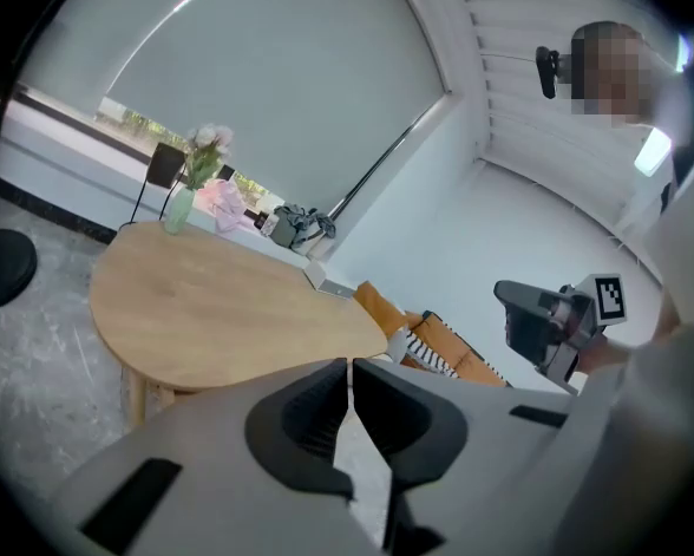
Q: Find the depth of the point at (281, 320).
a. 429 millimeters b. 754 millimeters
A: a. 429 millimeters
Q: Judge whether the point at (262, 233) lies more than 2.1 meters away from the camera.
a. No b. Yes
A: a. No
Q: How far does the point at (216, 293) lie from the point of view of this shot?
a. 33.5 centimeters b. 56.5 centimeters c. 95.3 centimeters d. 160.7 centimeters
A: a. 33.5 centimeters
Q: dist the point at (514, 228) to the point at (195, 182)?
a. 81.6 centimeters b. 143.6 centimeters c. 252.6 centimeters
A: c. 252.6 centimeters
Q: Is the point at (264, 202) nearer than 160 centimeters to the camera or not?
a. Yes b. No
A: a. Yes
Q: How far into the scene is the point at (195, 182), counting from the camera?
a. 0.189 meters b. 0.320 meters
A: b. 0.320 meters
